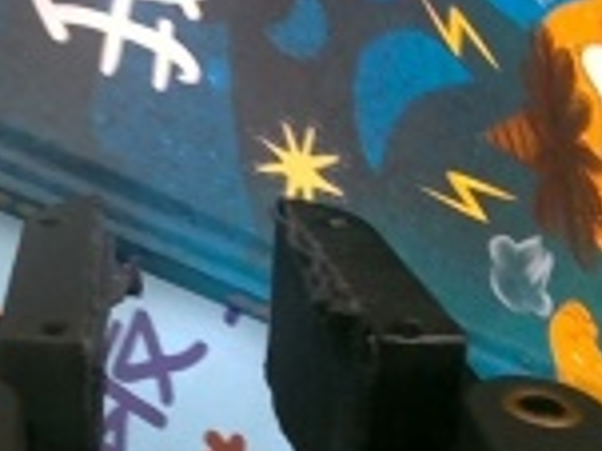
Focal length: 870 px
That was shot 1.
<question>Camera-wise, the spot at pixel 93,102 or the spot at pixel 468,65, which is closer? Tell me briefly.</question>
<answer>The nearer one is the spot at pixel 93,102.</answer>
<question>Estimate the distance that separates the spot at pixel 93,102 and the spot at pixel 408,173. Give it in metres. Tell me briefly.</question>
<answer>Around 0.061 m.</answer>
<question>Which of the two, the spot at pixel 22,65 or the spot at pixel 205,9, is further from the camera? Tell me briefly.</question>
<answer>The spot at pixel 205,9 is the farther one.</answer>
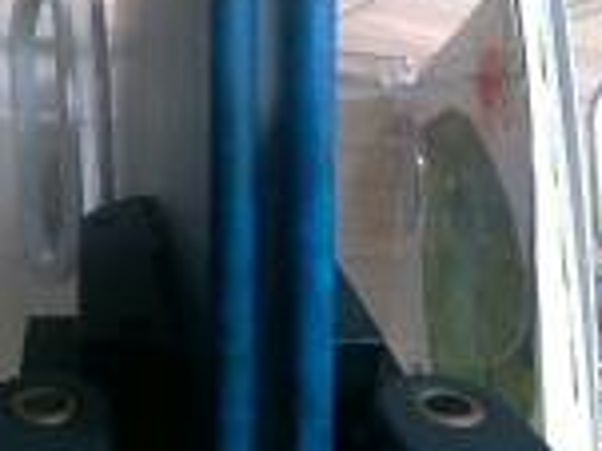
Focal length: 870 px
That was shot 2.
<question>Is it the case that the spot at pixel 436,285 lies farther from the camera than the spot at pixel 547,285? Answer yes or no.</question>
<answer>yes</answer>
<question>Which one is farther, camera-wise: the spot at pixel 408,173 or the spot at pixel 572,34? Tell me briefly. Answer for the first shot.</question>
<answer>The spot at pixel 572,34 is further.</answer>
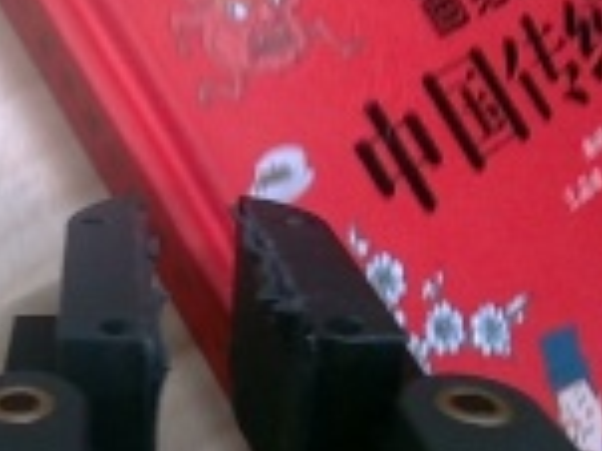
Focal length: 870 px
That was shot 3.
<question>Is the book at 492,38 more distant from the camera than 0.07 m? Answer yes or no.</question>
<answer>yes</answer>
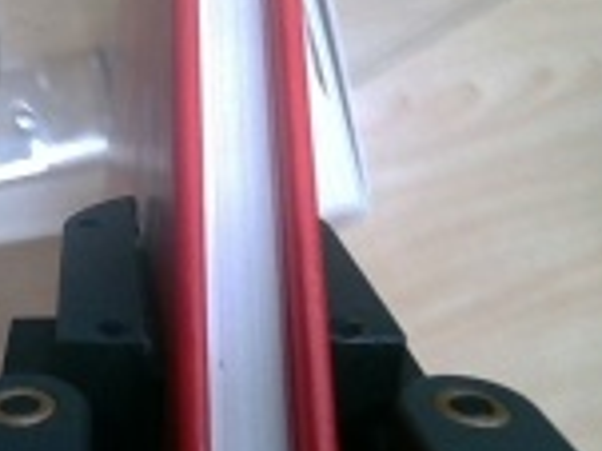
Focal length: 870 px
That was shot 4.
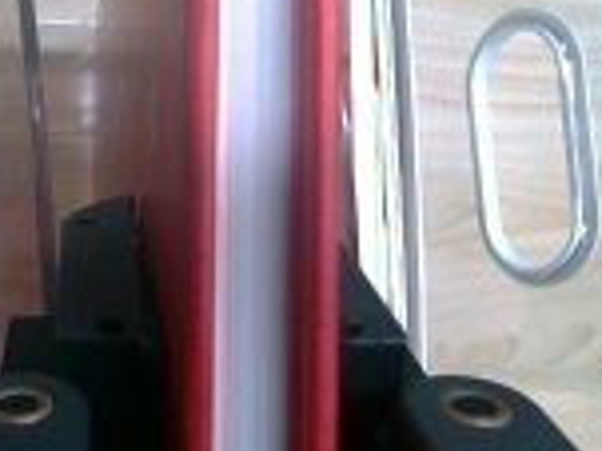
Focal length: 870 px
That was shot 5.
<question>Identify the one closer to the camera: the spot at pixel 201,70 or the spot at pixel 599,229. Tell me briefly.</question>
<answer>The spot at pixel 201,70 is nearer the lens.</answer>
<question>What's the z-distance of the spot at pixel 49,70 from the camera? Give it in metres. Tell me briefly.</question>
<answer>It's 0.314 m away.</answer>
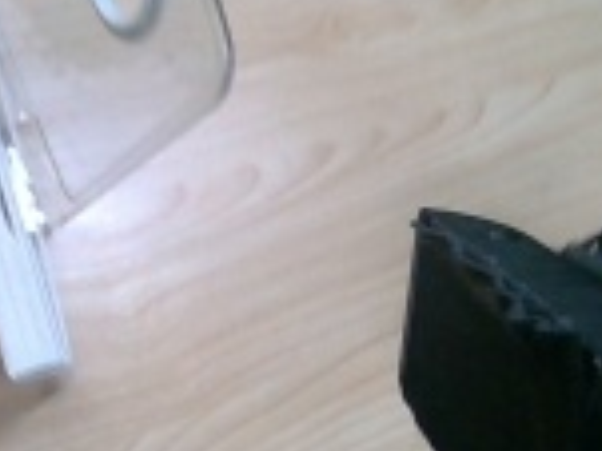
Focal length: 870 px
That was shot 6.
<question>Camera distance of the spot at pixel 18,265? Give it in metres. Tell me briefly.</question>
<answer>0.204 m or so.</answer>
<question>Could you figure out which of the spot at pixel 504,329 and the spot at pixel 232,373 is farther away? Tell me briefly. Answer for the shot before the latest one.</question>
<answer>The spot at pixel 504,329 is the farther one.</answer>
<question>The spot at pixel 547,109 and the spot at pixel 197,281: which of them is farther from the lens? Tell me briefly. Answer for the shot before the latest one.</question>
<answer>It would be the spot at pixel 547,109.</answer>
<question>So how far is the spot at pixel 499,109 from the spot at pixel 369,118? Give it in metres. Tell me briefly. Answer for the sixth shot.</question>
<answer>I get 0.099 m.</answer>
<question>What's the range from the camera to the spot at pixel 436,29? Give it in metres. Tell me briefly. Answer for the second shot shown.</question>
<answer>That's 0.459 m.</answer>
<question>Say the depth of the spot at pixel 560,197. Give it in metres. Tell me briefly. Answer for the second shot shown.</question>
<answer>About 0.302 m.</answer>
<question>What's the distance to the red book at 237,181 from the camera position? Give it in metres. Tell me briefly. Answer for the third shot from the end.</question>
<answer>It's roughly 0.079 m from the lens.</answer>
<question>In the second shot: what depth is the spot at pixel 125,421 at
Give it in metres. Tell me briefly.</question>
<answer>0.083 m or so.</answer>
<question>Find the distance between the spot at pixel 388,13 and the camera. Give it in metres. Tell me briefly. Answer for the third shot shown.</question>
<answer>Its depth is about 0.134 m.</answer>
